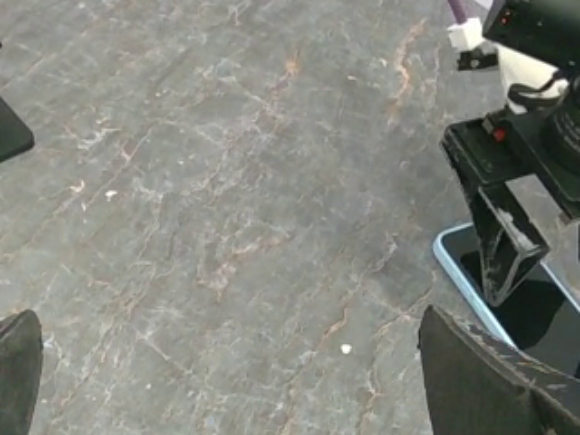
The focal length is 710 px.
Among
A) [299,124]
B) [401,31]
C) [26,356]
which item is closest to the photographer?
[26,356]

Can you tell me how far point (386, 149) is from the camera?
61.9 centimetres

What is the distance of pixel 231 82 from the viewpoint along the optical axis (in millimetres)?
626

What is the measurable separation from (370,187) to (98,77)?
244 mm

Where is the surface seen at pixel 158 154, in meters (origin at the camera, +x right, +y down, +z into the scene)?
(-0.103, -0.049, 0.552)

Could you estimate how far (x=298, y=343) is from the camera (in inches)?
18.74

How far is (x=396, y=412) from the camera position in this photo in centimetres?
46.3

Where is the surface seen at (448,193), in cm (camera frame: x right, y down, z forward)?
(13.1, -2.0, 60.4)

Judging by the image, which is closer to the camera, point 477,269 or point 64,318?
point 64,318

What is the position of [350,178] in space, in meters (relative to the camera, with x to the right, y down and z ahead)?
(0.049, -0.032, 0.587)

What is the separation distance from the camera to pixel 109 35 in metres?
0.627

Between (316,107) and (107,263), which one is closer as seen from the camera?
(107,263)

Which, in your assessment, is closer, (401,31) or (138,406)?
(138,406)

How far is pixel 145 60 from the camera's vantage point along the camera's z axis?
61.7 centimetres

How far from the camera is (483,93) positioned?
704mm

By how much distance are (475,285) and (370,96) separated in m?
0.214

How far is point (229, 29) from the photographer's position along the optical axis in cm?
67.3

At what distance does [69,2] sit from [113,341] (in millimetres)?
353

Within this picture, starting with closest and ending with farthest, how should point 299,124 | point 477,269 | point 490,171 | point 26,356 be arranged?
point 26,356
point 490,171
point 477,269
point 299,124

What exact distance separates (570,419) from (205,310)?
39.8 cm

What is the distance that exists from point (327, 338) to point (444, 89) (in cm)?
31.6

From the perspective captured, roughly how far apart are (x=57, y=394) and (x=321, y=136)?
310mm

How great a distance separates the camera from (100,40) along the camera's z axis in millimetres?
621
